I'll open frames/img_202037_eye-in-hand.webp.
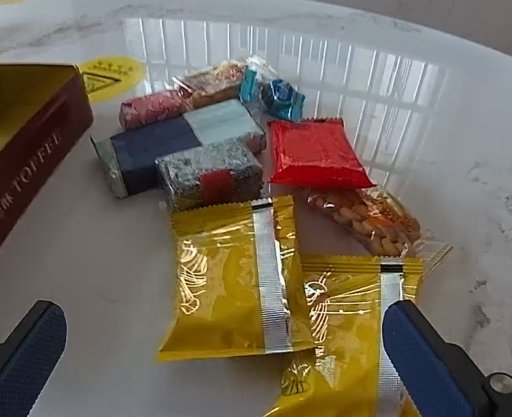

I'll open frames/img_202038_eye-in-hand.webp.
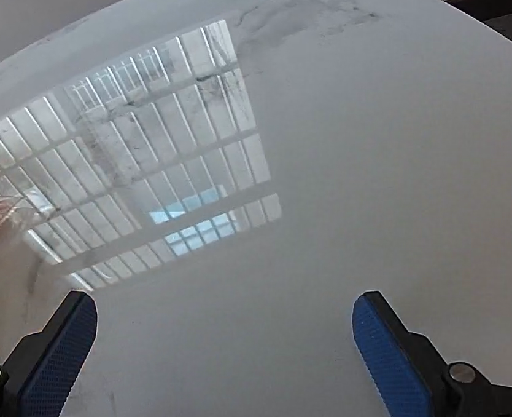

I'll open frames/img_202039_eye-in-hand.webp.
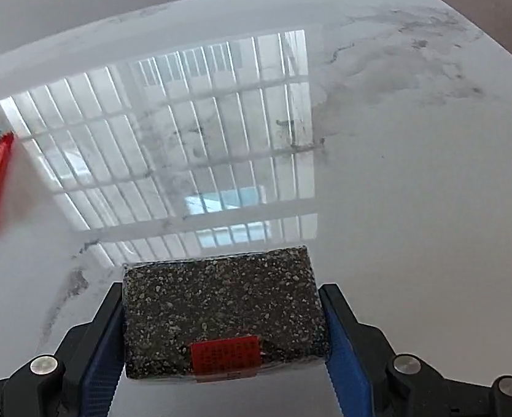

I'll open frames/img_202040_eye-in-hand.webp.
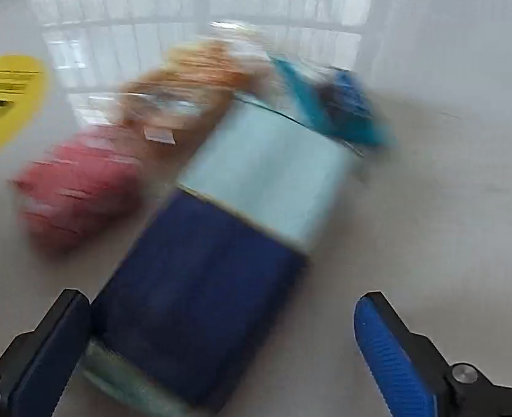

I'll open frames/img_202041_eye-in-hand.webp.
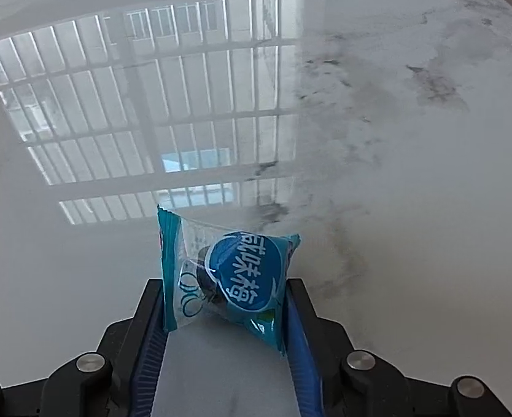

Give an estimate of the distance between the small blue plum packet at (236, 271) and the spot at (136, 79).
about 16.2 centimetres
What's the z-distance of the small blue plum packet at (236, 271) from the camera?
about 11.3 centimetres
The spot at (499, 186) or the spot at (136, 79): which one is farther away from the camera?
the spot at (136, 79)
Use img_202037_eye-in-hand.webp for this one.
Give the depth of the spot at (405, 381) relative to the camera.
about 9.1 centimetres
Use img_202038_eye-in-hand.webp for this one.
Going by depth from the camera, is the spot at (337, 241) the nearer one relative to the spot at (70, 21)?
yes
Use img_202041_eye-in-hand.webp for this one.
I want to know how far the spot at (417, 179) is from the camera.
about 16.8 centimetres
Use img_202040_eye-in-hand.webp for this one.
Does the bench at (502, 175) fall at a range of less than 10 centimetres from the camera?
no
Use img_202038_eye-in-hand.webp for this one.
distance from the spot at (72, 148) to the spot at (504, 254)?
about 25.8 centimetres
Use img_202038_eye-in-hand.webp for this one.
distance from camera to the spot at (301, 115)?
about 20.4 centimetres
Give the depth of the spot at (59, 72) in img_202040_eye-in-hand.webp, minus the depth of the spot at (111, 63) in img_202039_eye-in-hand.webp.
-16.0 centimetres
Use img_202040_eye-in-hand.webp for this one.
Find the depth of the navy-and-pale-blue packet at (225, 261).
about 11.6 centimetres
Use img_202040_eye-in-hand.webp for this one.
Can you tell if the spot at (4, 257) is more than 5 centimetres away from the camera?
yes
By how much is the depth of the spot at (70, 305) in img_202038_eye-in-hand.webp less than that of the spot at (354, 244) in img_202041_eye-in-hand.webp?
4.8 centimetres
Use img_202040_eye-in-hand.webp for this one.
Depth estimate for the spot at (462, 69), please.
about 21.9 centimetres
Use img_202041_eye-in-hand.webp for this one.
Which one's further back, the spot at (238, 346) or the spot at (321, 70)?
the spot at (321, 70)
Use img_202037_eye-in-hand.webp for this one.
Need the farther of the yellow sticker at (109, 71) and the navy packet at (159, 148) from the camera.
the yellow sticker
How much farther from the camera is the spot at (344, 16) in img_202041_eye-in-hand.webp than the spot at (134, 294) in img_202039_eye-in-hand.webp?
17.8 centimetres
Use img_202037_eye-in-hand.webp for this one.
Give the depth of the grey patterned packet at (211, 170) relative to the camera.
about 22.5 centimetres
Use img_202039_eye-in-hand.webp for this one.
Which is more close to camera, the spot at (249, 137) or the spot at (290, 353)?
the spot at (290, 353)
